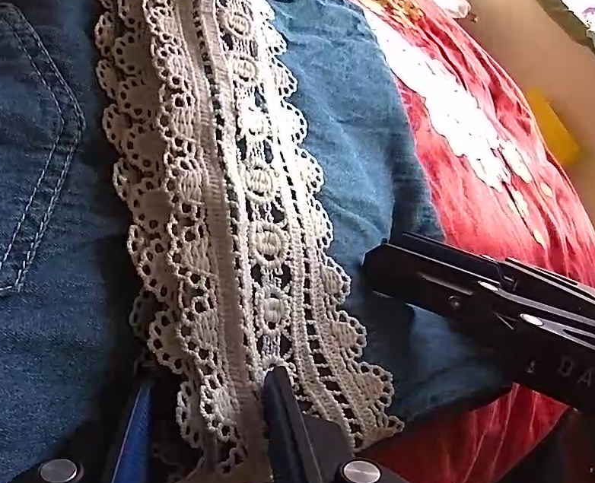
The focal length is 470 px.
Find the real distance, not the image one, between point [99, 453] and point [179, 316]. Close to 4 cm.
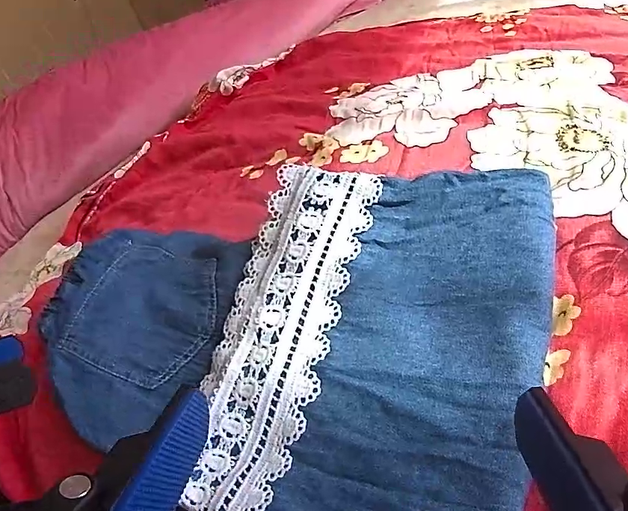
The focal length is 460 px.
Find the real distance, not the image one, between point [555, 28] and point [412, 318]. Close to 49 cm.
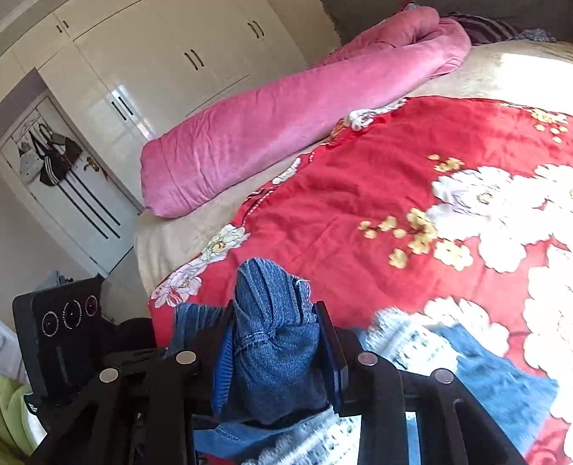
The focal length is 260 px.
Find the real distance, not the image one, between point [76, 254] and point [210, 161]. Close to 263 cm.
